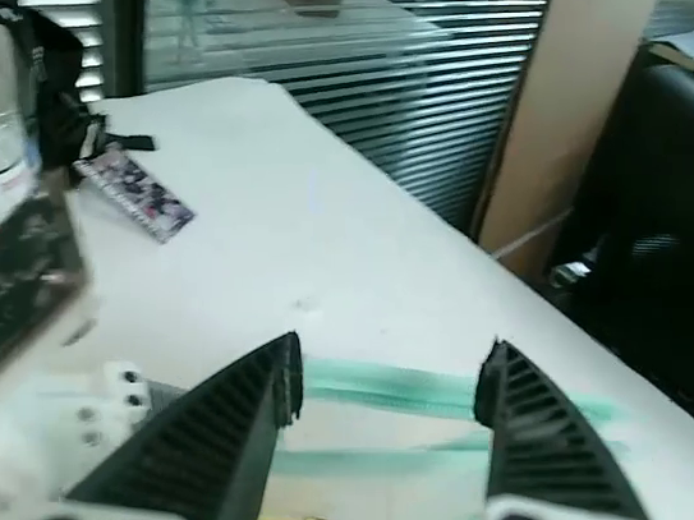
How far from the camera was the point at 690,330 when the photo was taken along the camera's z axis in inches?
22.81

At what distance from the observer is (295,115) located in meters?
0.702

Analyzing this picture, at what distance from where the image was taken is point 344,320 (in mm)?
465

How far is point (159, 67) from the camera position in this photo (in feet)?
2.273

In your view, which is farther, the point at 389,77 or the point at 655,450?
the point at 389,77

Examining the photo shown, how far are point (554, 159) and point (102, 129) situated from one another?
98.7 centimetres

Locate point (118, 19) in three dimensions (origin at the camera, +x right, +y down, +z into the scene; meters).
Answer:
(-0.241, -0.253, 0.605)

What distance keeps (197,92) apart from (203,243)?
0.912 feet

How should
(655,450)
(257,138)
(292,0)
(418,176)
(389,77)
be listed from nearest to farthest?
1. (655,450)
2. (257,138)
3. (292,0)
4. (389,77)
5. (418,176)

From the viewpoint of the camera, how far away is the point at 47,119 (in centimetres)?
42.3

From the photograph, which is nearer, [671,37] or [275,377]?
[275,377]

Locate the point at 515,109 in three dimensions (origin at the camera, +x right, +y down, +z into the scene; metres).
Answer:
(0.301, -0.269, 1.033)

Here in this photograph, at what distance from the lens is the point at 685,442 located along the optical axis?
442 mm

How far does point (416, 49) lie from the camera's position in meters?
0.957

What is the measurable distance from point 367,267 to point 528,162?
2.468 ft

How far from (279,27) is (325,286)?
1.461ft

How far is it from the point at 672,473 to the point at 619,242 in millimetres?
286

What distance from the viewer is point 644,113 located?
0.513 meters

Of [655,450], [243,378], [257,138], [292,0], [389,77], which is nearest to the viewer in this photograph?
[243,378]

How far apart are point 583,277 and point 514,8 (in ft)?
1.896

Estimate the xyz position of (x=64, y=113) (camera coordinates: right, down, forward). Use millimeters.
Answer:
(-215, -112, 437)

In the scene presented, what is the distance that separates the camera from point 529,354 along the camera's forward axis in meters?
0.478

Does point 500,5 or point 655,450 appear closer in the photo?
point 655,450
